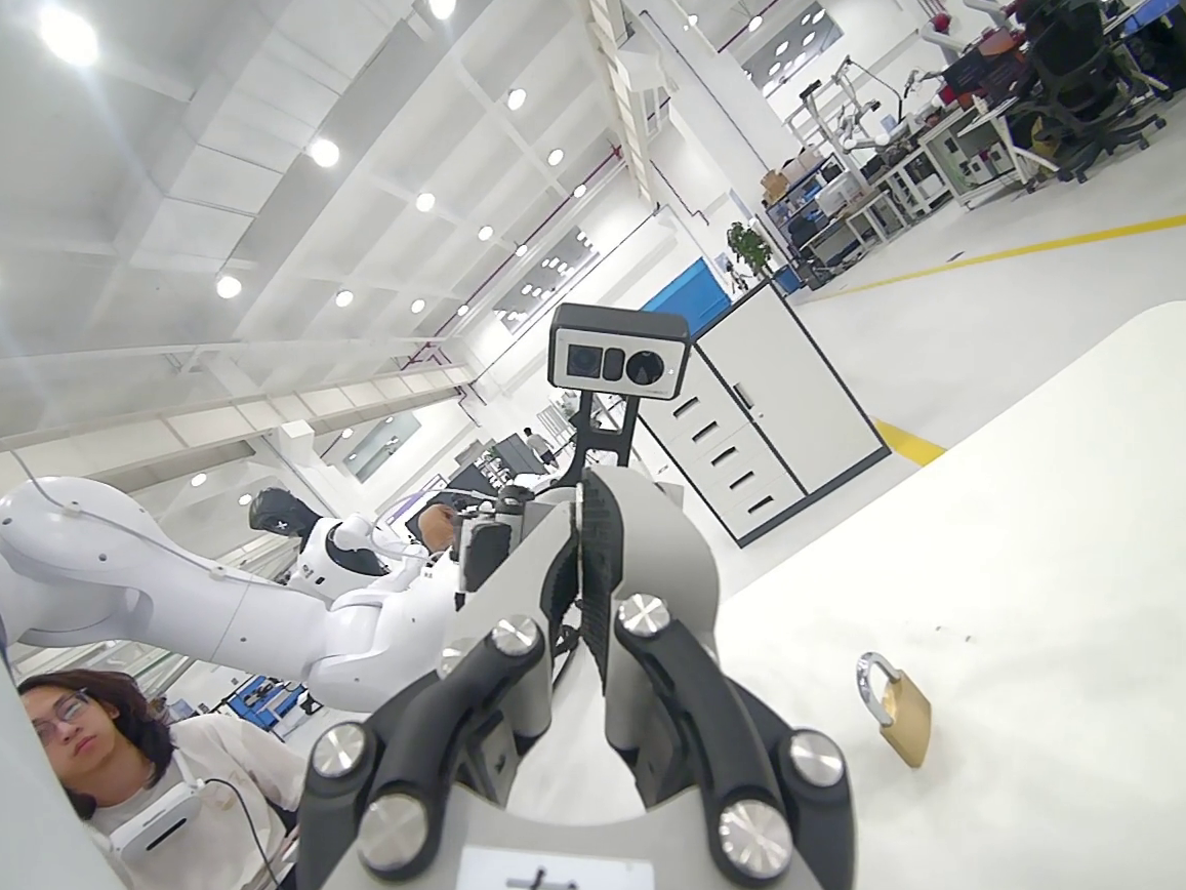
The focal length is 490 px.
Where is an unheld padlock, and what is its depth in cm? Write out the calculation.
Position in the image: (893, 717)
Edge pixels: (861, 656), (927, 749)
Apparent span = √((927 - 861)² + (749 - 656)²) = 114 px
Actual span ≈ 6.5 cm
Depth = focal length × actual span / apparent span = 490 × 6.5 / 114 = 27.9 cm
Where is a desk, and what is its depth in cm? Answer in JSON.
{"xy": [1023, 557], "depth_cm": 32.0}
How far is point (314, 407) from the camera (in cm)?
573.4
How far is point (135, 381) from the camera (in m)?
4.079
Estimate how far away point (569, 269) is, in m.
6.338
